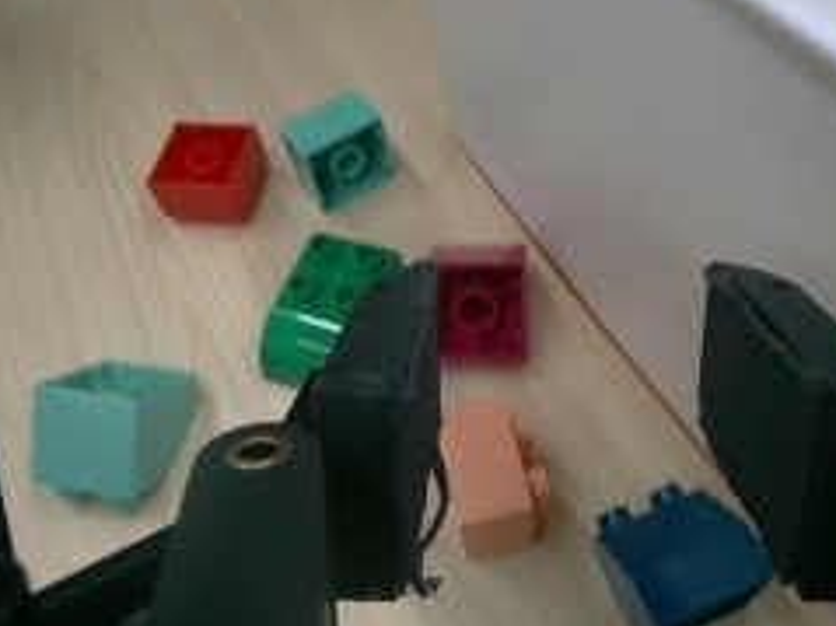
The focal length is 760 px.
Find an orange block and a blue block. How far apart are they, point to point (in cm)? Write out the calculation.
Orange block: pixel (491, 480), depth ≈ 18.8 cm
Blue block: pixel (676, 564), depth ≈ 17.5 cm
Offset in the image plane ≈ 4.6 cm
Depth offset = 18.8 - 17.5 = 1.3 cm
Total distance = √(offset in the image plane² + depth offset²) = √(4.6² + 1.3²) = 4.8 cm
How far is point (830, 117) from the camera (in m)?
0.11
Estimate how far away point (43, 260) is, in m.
0.28
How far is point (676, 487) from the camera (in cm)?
20.3
